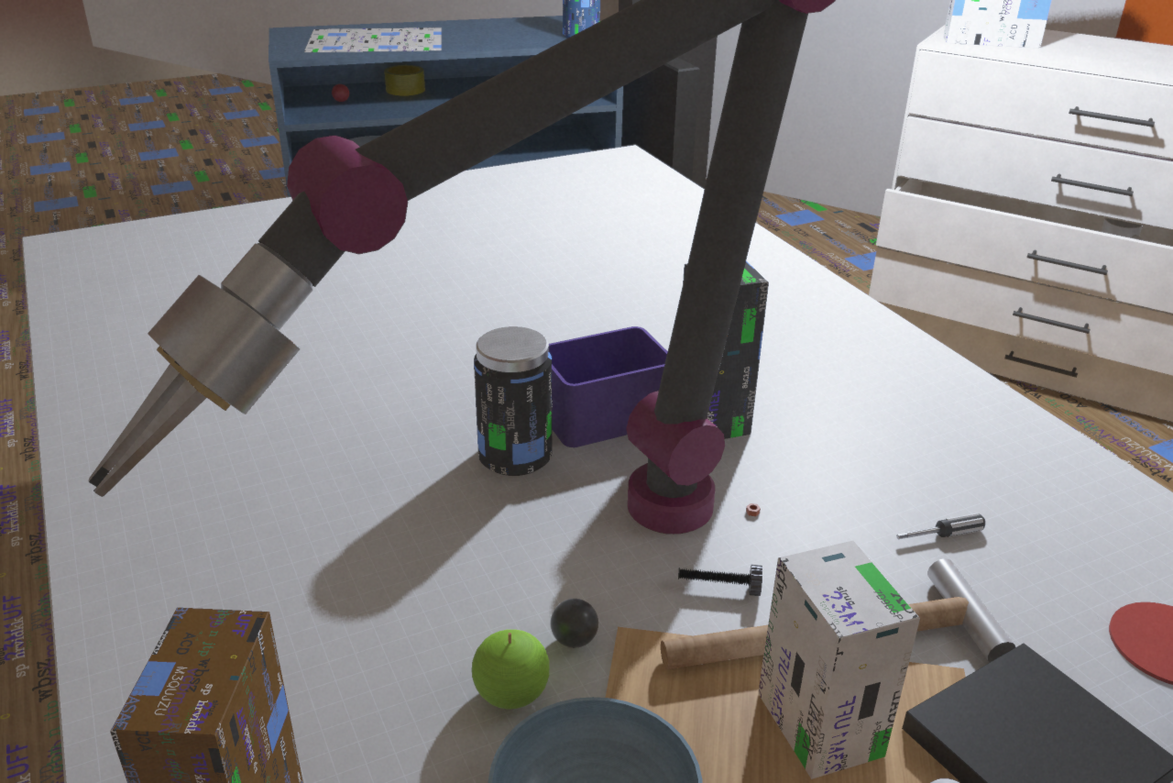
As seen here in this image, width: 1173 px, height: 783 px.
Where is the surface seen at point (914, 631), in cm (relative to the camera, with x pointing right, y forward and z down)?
(23.7, 76.0, 17.3)

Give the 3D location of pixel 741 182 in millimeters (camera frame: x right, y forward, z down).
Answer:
(135, 910, -181)

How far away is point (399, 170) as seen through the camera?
780 millimetres

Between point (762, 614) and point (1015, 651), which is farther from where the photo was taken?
point (762, 614)

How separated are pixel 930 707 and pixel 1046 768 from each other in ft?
0.30

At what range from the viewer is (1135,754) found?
0.81 meters

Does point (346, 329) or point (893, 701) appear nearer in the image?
point (893, 701)

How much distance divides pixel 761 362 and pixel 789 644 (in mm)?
600

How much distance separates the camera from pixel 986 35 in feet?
7.54

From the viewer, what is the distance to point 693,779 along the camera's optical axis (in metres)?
0.77

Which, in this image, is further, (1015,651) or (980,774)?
(1015,651)

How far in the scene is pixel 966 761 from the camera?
0.81 meters

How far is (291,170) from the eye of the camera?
0.80 m

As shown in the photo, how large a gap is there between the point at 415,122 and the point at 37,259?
1.06m

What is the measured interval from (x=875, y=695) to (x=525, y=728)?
0.27m

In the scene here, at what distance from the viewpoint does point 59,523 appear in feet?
3.50

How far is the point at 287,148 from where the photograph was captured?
91.74 inches
